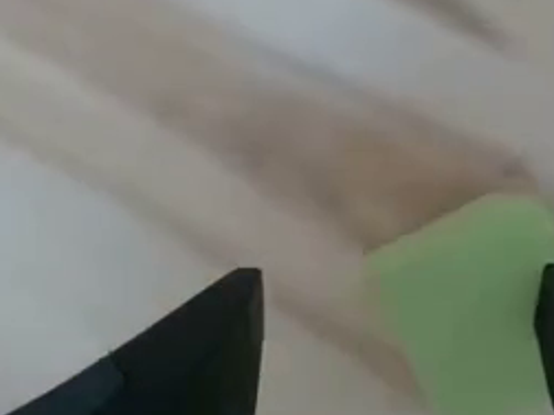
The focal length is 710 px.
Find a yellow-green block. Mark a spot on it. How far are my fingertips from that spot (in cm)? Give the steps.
Where the fingertips would meet: pixel (407, 299), depth ≈ 10.9 cm
Yellow-green block: pixel (456, 273), depth ≈ 12.9 cm
Forward = object depth − fingertip depth = 12.9 − 10.9 = 2.0 cm
Right of the fingertips ≈ 1.1 cm
Down from the fingertips ≈ -0.1 cm
Distance = √(forward² + right² + down²) = √(2.0² + 1.1² + (-0.1)²) = 2.3 cm
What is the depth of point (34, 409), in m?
0.064
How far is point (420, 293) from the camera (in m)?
0.129
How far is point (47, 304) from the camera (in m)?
0.138
